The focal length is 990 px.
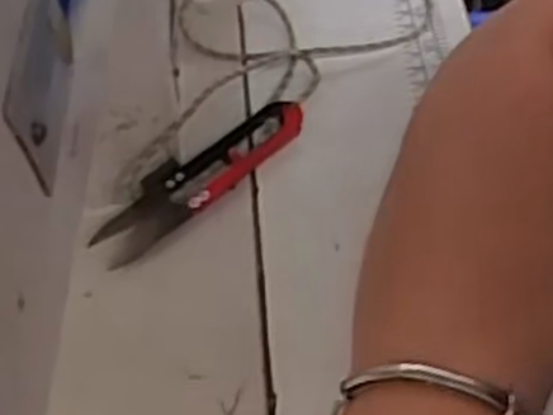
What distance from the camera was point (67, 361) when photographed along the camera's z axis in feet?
1.178

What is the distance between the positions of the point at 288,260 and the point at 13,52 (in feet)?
0.744

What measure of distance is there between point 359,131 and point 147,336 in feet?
0.429

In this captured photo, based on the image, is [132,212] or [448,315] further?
[132,212]

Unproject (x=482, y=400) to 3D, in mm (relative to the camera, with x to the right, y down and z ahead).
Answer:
(60, 56, 289)

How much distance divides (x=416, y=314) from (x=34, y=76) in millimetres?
169

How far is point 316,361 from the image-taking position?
0.362 metres

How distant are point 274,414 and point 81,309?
83 mm

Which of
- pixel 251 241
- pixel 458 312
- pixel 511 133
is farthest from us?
pixel 251 241

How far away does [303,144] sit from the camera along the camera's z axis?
1.392 feet

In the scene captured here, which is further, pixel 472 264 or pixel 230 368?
pixel 230 368

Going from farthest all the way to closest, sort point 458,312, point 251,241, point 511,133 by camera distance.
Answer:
point 251,241 → point 511,133 → point 458,312

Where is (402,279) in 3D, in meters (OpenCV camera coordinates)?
(0.042, 0.024, 0.328)

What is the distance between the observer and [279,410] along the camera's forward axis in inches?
13.89

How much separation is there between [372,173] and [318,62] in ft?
0.218

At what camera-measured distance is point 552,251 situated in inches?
12.59

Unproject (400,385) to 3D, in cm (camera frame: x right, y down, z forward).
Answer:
(3.6, 5.2, 29.3)

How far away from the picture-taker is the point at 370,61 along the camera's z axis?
453 mm

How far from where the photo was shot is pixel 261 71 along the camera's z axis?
1.476ft

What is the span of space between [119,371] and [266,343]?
5.3 cm

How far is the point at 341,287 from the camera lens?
381 millimetres

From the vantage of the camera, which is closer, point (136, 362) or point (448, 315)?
point (448, 315)

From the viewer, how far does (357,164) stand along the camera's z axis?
0.417 m
